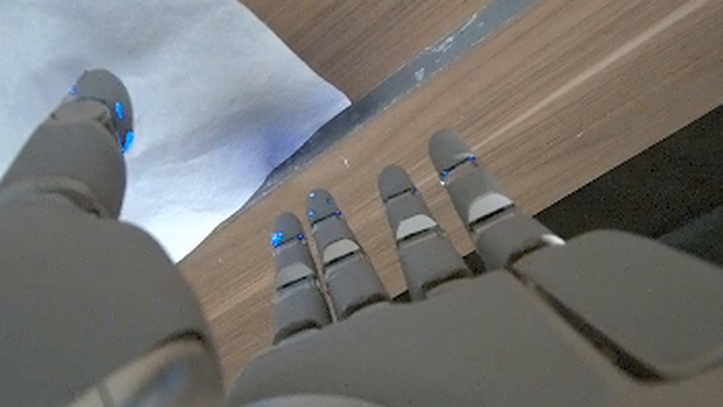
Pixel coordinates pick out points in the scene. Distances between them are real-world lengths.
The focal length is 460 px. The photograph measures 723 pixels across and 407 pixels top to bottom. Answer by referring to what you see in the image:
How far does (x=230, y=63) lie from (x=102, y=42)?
45 millimetres

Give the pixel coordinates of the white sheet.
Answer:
(100, 56)

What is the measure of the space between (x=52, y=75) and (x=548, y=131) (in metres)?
0.270

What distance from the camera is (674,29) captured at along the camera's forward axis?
27.0cm

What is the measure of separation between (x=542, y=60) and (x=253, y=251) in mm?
187

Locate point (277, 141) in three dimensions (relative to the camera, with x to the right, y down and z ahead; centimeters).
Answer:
(-4.0, -2.7, 21.1)

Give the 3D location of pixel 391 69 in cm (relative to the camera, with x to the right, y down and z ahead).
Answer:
(1.2, -5.6, 21.2)

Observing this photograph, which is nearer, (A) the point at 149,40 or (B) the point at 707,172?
(A) the point at 149,40

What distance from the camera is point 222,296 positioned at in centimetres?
30.8

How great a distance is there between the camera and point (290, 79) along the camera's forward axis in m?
0.187

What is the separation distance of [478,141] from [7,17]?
235 millimetres

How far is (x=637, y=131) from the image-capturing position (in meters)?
0.346

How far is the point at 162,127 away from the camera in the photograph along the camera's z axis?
175mm

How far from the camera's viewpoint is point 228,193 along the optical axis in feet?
0.729

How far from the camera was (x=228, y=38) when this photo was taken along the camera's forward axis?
161 mm

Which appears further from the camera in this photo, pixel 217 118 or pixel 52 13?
pixel 217 118

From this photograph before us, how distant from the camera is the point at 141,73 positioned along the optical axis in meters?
0.156

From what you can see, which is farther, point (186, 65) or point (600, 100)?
point (600, 100)
